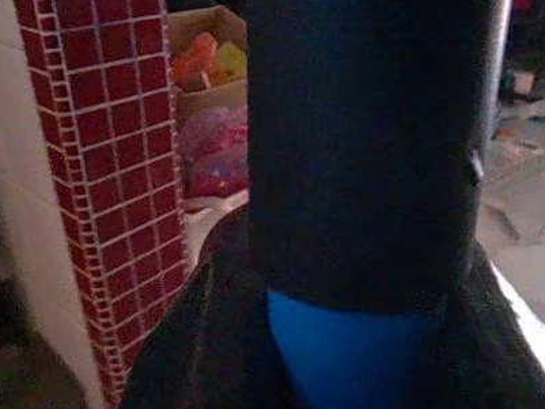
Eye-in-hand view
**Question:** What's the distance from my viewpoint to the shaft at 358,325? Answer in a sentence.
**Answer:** From the lens, the shaft at 358,325 is about 0.058 m away.

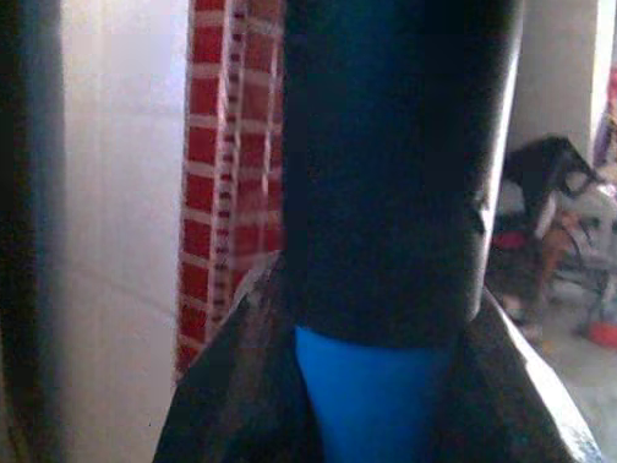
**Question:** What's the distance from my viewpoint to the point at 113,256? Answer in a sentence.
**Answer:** From the lens, the point at 113,256 is about 0.690 m away.

